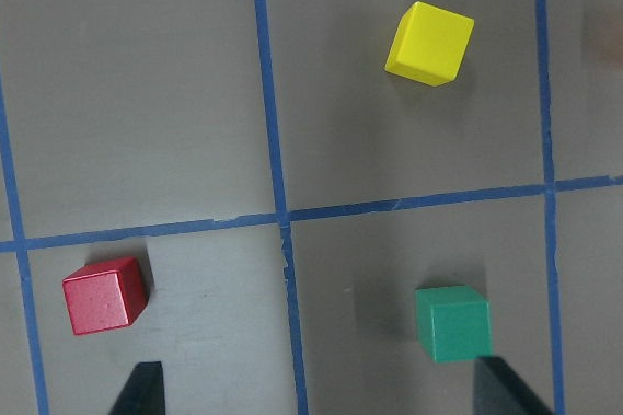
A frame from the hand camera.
| estimated width of the green cube @ (453, 323) | 6.2 cm |
| depth at the yellow cube @ (427, 52) | 39.7 cm |
